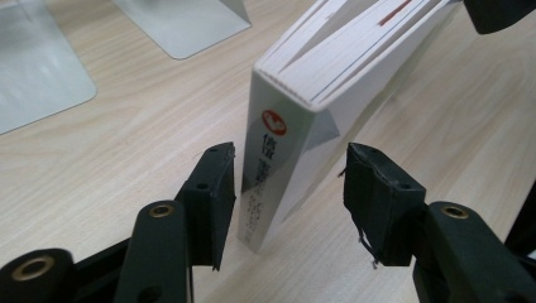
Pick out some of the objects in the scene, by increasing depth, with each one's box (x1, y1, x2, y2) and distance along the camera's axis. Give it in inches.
metal bookend: [0, 0, 96, 134], 8.0 in
metal bookend: [113, 0, 250, 59], 9.9 in

